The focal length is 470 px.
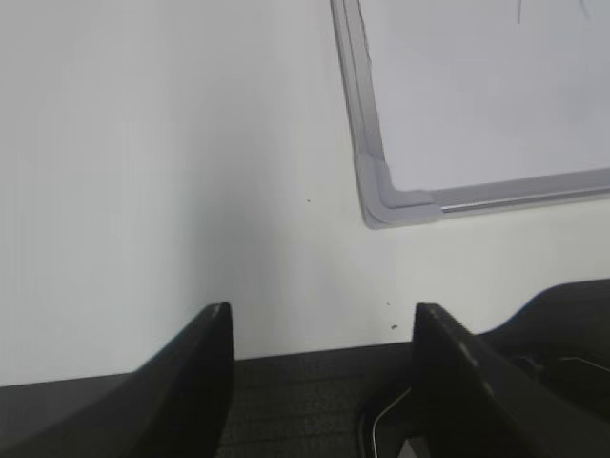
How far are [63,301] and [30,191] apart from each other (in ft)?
0.27

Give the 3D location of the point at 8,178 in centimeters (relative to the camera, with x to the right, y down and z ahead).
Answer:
(-21.0, -2.4, 33.4)

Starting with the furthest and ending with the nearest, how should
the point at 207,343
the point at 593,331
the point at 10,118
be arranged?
the point at 10,118, the point at 593,331, the point at 207,343

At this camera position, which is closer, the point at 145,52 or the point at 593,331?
the point at 593,331

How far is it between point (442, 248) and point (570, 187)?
0.09 m

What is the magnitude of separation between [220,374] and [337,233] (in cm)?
21.0

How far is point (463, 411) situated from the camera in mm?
84

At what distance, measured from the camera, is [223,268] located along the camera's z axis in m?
0.31

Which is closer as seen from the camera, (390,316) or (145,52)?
(390,316)

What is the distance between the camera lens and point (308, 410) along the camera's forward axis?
0.33 m

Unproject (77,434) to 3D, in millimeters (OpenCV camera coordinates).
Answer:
(-32, 31, 66)

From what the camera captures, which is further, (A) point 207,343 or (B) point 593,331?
(B) point 593,331

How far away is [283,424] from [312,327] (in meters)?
0.08

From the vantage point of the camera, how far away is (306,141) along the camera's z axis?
326mm

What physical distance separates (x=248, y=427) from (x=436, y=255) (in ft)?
0.57

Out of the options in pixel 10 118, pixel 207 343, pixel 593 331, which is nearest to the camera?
pixel 207 343

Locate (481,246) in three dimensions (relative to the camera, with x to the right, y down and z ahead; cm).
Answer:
(11.4, 2.1, 30.3)

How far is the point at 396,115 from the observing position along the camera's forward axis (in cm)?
32.3

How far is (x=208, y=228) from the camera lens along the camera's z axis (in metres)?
0.32

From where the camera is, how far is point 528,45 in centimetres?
32.8

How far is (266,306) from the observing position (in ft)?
0.99

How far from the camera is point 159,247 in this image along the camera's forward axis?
317 mm

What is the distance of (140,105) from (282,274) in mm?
160
